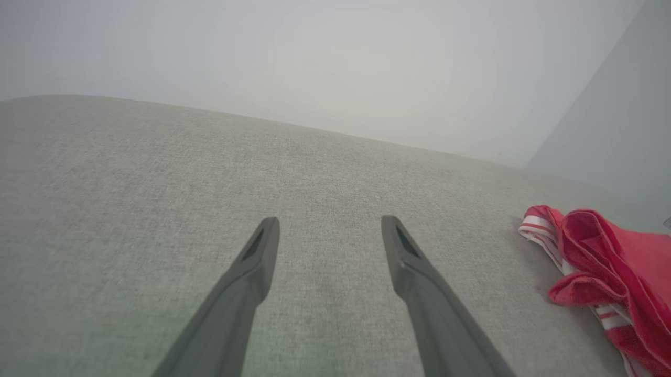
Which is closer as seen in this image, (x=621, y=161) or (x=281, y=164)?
(x=281, y=164)

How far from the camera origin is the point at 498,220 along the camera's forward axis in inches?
10.42

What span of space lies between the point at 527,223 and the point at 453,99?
396 millimetres

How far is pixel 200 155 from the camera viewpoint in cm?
24.6

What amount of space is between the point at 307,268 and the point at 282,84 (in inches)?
17.19

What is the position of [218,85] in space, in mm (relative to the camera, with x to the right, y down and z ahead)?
(-228, -218, 489)

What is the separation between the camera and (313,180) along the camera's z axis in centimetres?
24.8

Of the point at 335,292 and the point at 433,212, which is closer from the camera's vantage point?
the point at 335,292

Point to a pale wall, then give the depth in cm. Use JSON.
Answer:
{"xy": [314, 52], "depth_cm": 47.4}

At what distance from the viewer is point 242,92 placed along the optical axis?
1.650ft

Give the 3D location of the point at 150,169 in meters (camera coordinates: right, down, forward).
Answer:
(-0.160, -0.024, 0.215)

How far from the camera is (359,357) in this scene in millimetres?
137

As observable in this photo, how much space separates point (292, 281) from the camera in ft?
0.530

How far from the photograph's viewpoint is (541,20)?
475 mm

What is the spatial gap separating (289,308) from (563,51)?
73.1cm

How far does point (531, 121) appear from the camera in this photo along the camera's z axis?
61.4cm

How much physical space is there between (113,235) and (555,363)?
0.986 feet

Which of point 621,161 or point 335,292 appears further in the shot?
point 621,161
